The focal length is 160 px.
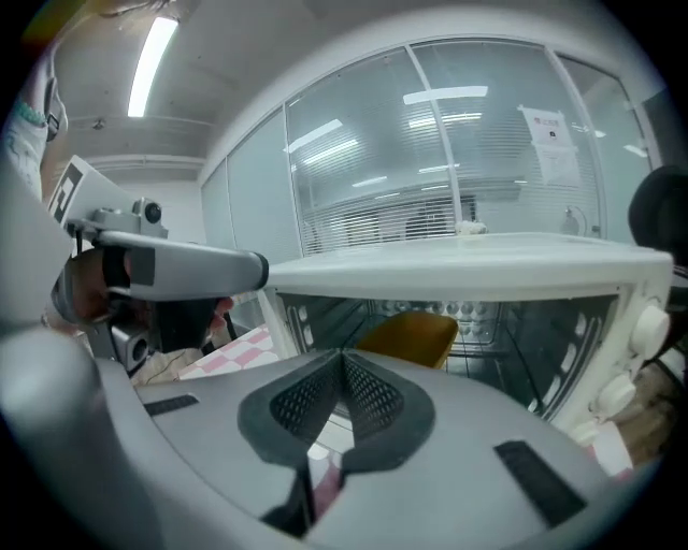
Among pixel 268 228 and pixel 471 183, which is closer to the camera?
pixel 471 183

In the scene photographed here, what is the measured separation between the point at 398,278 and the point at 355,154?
1.073m

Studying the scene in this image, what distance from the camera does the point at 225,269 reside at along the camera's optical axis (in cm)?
7.3

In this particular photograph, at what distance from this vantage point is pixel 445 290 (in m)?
0.088

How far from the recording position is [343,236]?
3.479 feet

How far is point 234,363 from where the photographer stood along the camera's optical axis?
0.380m

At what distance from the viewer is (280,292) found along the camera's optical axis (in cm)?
17.4

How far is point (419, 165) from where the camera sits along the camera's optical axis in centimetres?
73.5

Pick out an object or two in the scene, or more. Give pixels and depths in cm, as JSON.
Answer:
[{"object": "microwave", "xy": [484, 258], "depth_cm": 7.6}]

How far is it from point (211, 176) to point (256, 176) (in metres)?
1.349

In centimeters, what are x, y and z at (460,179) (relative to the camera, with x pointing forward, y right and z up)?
(65.3, 58.7, 46.7)

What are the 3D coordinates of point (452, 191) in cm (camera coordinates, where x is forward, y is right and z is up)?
(68.5, 54.4, 40.8)

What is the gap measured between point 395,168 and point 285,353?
3.242ft

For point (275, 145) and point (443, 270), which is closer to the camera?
point (443, 270)

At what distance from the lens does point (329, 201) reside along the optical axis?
1047 millimetres

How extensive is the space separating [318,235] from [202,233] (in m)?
2.500

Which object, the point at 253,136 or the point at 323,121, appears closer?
the point at 323,121

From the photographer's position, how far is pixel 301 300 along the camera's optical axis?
0.205 meters
